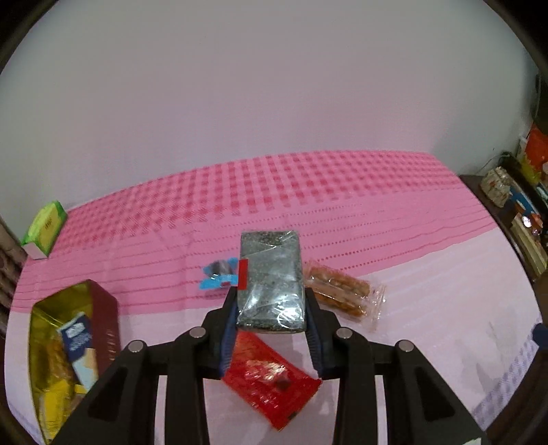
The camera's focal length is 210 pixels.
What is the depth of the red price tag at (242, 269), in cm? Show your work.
Real span ~ 1.8 cm
Edges: (242, 290), (243, 258)
Span in pixels = sqrt((243 - 242)**2 + (290 - 258)**2) = 32 px
Distance = focal length * real span / span in pixels = 210 * 1.8 / 32 = 11.8 cm
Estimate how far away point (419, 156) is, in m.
0.43
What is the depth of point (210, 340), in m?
0.07
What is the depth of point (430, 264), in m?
0.23
